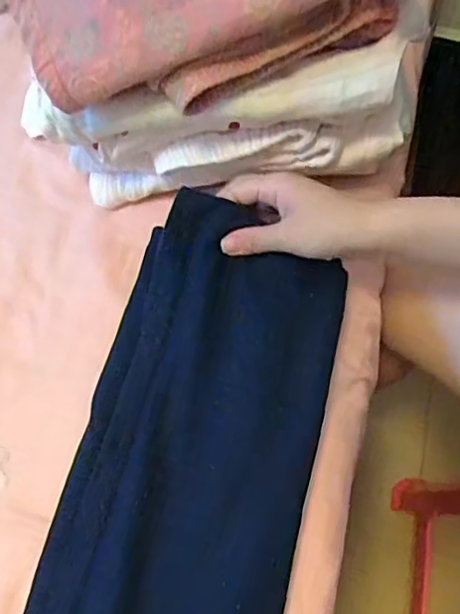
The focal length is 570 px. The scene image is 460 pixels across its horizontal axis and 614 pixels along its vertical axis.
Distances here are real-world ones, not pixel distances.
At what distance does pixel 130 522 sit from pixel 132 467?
0.040 meters

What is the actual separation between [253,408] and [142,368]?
0.305 feet

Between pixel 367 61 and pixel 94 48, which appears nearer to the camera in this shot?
pixel 94 48

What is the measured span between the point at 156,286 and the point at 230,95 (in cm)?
14.6

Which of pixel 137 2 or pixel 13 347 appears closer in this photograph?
pixel 137 2

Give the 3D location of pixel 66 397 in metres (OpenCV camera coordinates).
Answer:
(-0.125, 0.072, 0.435)

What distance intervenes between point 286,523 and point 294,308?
16.6 centimetres

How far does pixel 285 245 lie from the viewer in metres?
0.417

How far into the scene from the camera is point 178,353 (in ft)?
1.466

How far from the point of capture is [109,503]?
41.3 centimetres

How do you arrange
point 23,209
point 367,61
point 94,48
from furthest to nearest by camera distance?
point 23,209 → point 367,61 → point 94,48

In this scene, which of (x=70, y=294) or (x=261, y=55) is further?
(x=70, y=294)

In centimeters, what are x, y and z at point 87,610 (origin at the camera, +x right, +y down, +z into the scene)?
(-9.8, 21.1, 37.9)

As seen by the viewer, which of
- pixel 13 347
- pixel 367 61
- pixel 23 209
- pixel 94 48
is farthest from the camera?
pixel 23 209

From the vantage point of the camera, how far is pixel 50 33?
0.387 m

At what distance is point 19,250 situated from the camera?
0.482 metres

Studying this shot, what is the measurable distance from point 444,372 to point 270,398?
0.171 meters

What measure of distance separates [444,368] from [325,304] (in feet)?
0.459

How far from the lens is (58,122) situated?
424mm

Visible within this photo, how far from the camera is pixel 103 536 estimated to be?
0.404 meters

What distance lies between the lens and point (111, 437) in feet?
1.394

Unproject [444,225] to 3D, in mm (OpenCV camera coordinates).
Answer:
(143, -52, 381)

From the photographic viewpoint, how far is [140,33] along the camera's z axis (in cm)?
36.6
